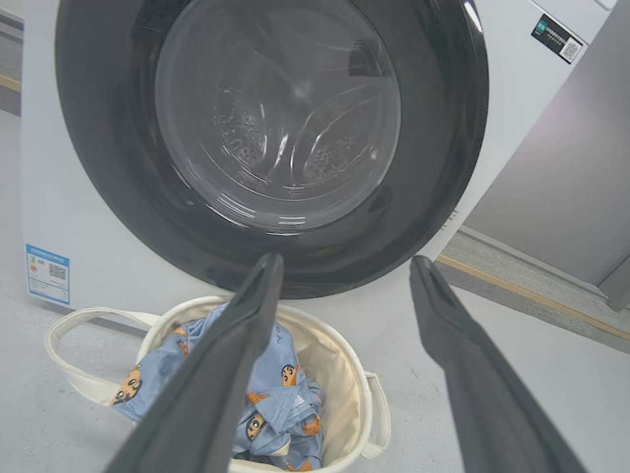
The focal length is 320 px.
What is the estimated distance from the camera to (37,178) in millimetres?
485

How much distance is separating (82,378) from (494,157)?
1.838 ft

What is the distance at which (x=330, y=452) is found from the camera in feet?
1.457

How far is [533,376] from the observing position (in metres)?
0.996

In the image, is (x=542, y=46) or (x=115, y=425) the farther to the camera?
(x=115, y=425)

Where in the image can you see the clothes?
[278, 387]

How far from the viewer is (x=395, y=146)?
395 millimetres

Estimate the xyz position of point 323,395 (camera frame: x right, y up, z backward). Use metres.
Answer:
(0.014, -0.262, -0.538)

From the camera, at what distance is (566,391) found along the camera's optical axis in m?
0.985

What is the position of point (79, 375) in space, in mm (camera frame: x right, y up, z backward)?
(-256, -152, -378)

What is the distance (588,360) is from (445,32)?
152.3 cm

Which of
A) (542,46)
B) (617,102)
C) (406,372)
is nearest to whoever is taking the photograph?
(542,46)

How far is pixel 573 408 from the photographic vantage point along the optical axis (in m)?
0.934

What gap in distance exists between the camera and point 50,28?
1.249 ft

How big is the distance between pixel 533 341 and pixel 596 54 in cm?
114.0

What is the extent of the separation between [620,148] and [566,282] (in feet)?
2.260

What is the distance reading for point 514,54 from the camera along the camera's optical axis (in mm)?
339

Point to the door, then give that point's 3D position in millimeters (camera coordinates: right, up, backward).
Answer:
(272,131), at (-58, 146, -454)

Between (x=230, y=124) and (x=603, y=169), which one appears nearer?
(x=230, y=124)
